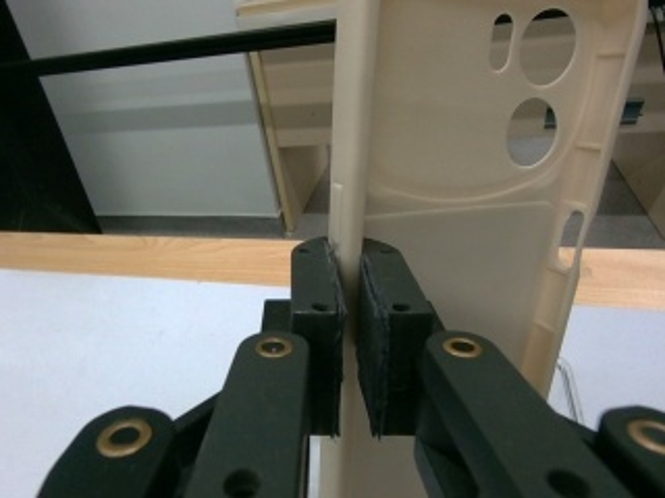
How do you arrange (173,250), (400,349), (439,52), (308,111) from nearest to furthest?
(400,349) < (439,52) < (173,250) < (308,111)

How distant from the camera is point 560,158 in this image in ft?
0.346

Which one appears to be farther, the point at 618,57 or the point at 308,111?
the point at 308,111

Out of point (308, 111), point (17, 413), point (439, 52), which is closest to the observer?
point (439, 52)

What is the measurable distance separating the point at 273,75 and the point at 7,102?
29.86 inches

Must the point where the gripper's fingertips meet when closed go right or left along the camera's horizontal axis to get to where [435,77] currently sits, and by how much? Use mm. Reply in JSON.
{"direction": "right", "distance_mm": 20}

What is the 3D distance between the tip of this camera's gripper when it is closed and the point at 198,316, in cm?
25.2

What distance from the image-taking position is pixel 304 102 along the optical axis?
1.346 m

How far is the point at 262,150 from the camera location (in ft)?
4.743

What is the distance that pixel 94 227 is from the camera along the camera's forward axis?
4.918 feet

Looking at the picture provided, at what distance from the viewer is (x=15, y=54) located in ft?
3.916

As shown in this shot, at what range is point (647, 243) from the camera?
137.4 centimetres

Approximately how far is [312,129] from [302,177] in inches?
11.92

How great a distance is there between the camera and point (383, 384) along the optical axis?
0.075 metres

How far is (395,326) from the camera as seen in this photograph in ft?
0.240

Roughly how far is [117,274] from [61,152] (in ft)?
3.782

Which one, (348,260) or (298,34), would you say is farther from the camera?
(298,34)

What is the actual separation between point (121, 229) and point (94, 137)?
13.71 inches

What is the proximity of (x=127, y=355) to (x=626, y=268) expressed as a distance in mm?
374

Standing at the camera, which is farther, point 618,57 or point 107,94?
point 107,94

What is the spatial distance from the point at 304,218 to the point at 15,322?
1.341 metres

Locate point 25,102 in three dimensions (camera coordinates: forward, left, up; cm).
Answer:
(123.1, 87.9, 42.1)

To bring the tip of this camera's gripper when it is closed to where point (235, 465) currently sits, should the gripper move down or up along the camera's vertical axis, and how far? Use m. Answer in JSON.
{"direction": "down", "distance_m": 0.016}

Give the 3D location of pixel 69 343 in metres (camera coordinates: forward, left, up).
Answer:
(0.329, 0.199, -0.072)

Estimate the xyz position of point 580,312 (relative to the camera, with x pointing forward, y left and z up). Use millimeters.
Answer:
(298, -158, -41)

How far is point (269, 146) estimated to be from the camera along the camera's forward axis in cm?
143.8

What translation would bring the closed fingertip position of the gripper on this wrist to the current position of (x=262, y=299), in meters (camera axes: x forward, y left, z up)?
(0.232, 0.056, -0.033)
